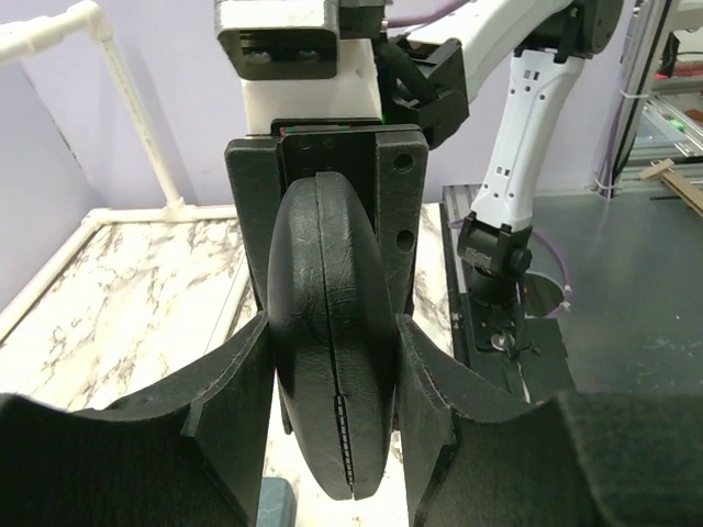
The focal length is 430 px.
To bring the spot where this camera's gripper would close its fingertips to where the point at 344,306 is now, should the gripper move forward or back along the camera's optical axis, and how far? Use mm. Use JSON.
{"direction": "back", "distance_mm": 35}

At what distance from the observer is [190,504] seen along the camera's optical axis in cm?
7.1

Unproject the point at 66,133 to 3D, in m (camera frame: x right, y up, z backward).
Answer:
(-0.575, 0.270, -0.847)

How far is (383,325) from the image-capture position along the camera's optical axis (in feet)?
0.40

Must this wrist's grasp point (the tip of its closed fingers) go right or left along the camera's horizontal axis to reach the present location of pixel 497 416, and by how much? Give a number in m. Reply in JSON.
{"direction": "right", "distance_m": 0.028}

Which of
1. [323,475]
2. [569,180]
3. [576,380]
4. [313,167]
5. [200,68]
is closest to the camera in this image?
[323,475]

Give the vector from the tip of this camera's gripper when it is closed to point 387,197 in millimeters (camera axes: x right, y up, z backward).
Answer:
(20, 49, -30)

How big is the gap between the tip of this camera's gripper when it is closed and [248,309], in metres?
0.56

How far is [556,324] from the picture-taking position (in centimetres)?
59.1

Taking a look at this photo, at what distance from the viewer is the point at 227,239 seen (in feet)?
2.70

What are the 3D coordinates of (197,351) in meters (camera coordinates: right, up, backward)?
(-0.230, -0.121, -0.626)

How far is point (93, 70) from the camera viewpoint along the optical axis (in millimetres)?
756

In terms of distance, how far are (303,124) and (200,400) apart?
0.14m

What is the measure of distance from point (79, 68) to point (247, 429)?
892 millimetres

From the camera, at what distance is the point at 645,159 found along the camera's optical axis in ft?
2.79

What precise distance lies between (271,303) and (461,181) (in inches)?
31.16

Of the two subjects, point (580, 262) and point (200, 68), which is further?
point (200, 68)

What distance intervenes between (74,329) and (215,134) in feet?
1.39

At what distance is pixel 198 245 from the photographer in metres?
0.82

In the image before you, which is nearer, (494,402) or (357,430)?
(494,402)

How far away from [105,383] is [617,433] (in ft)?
2.27

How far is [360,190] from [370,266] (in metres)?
0.08

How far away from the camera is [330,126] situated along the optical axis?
18.3 centimetres

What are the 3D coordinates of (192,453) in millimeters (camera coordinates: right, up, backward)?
(-27, -31, -71)

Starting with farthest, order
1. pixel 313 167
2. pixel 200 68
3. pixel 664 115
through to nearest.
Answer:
1. pixel 664 115
2. pixel 200 68
3. pixel 313 167

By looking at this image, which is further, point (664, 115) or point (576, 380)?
point (664, 115)

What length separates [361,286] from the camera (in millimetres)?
117
